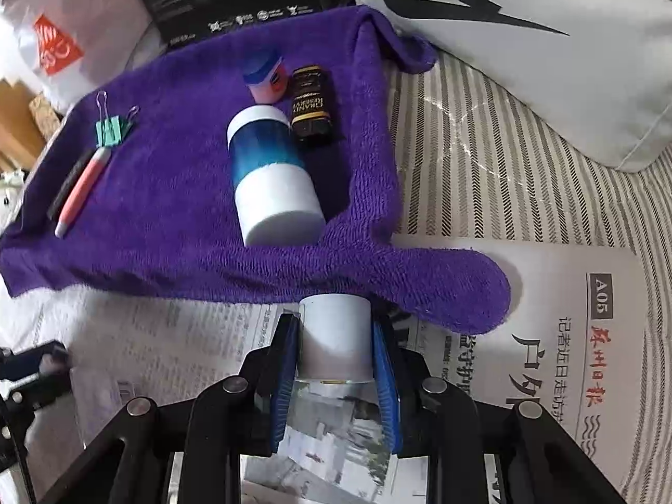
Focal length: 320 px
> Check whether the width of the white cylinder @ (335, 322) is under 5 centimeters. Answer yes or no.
yes
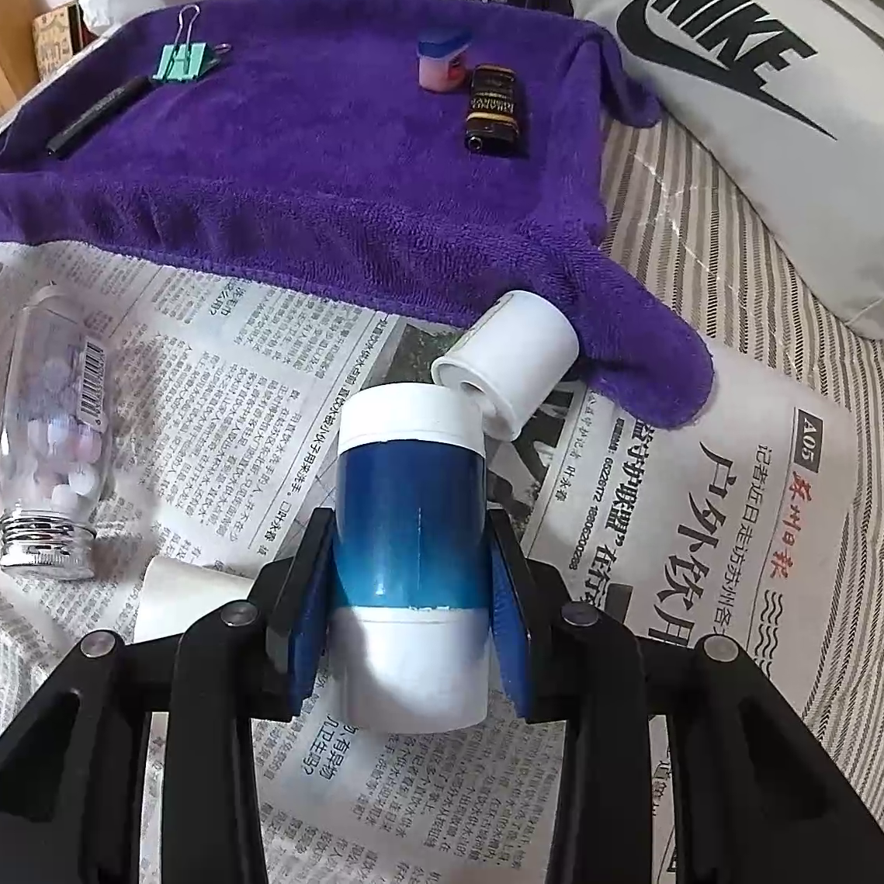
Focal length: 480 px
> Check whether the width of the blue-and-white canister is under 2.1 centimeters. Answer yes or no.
no
